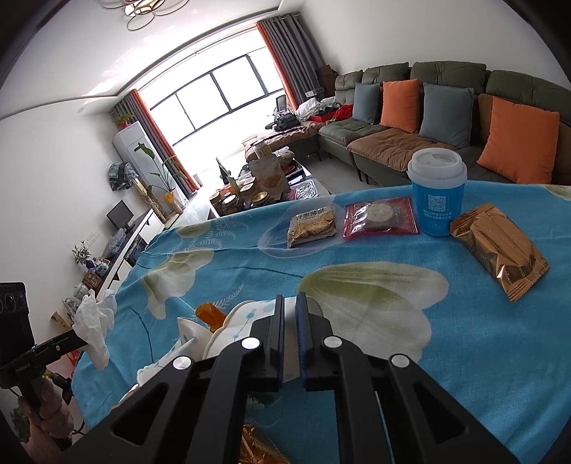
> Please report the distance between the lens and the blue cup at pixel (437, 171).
Roughly 0.145 m.
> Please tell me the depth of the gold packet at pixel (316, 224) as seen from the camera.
Roughly 0.256 m.
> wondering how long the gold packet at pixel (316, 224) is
Roughly 0.062 m.
